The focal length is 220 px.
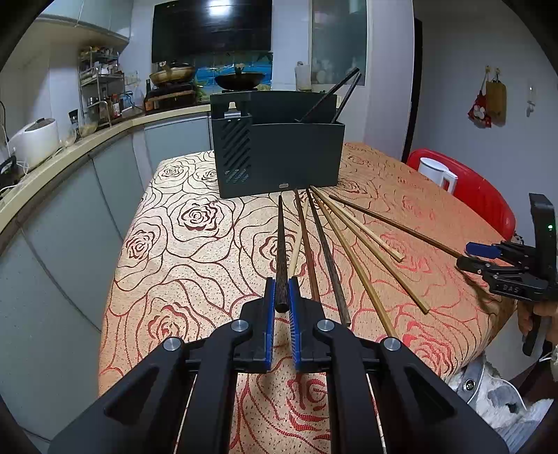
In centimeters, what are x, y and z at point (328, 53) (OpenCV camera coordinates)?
(33.5, -119.9, 104.8)

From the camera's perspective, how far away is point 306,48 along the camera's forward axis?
124.0 cm

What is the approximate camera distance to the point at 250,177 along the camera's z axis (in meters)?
0.327

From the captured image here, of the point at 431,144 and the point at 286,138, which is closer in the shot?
the point at 286,138

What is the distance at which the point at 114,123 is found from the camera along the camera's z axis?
0.904 m

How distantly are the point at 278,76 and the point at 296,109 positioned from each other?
4.789 feet

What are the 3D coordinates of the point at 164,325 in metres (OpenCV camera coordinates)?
(-0.102, 0.084, 0.159)

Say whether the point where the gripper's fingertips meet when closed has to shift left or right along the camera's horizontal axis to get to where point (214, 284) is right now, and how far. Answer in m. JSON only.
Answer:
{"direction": "left", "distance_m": 0.063}

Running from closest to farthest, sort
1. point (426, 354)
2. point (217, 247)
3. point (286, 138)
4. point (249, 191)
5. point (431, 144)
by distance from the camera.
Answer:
point (426, 354) → point (217, 247) → point (286, 138) → point (249, 191) → point (431, 144)

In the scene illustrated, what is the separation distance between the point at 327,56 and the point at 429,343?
1608mm

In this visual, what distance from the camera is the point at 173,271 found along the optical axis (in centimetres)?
21.1

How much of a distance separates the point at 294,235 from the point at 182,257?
0.137 m

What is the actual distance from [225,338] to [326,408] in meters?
0.110

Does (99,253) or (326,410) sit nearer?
(326,410)

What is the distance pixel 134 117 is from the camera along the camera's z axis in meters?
1.001

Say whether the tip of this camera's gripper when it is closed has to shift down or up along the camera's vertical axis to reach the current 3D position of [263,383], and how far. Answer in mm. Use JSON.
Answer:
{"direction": "down", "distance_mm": 76}

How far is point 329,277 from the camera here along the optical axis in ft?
0.691

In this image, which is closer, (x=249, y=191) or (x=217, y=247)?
(x=217, y=247)

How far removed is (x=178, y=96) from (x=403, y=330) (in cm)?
141.3

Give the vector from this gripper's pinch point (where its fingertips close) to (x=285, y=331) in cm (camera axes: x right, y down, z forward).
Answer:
(0.6, 4.7, 3.3)

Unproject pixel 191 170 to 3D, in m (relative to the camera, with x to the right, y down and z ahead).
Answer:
(-0.194, -0.136, 0.440)

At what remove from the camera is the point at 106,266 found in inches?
24.26

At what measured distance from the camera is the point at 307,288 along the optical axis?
0.199m

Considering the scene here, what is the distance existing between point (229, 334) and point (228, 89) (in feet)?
4.739

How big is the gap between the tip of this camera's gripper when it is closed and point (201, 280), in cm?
10.8

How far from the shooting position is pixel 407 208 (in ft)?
1.077

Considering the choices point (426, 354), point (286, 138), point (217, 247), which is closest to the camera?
point (426, 354)
